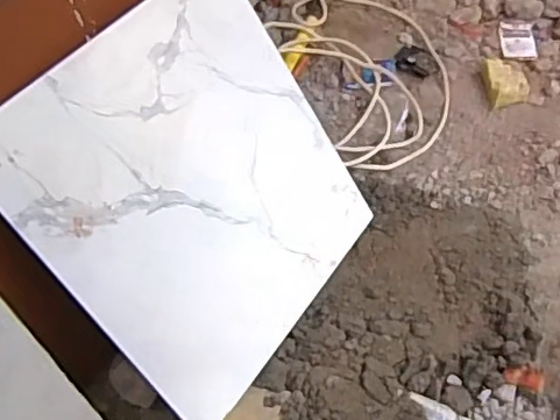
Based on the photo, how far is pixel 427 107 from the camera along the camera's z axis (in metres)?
1.263

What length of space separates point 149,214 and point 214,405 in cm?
28.1

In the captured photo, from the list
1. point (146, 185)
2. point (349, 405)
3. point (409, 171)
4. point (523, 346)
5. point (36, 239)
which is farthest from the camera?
point (409, 171)

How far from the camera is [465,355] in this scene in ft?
3.391

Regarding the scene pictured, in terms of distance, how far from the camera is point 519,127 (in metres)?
1.266

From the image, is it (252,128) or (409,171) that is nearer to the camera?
(252,128)

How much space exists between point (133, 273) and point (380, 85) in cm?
66.2

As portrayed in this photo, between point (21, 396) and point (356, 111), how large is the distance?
3.291ft

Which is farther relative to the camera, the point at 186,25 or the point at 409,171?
the point at 409,171

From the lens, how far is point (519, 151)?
1236mm

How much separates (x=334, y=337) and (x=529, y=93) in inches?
25.38

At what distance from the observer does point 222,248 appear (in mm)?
931

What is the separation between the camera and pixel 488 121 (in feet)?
4.177

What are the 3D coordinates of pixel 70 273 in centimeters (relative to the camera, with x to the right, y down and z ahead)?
(-24.4, 7.5, 77.1)

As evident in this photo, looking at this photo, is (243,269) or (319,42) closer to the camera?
(243,269)

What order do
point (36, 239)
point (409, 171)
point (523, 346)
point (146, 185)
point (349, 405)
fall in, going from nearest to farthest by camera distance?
point (36, 239), point (146, 185), point (349, 405), point (523, 346), point (409, 171)

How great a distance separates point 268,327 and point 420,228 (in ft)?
1.074

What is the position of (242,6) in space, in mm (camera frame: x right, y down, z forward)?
(-55, -298, 979)

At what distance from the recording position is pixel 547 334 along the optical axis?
3.428 feet

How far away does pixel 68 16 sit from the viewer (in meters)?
0.800

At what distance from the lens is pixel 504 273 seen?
1.081 m

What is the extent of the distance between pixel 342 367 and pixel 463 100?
0.597 m

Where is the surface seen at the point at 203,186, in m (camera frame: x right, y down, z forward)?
(-0.104, -0.031, 0.903)
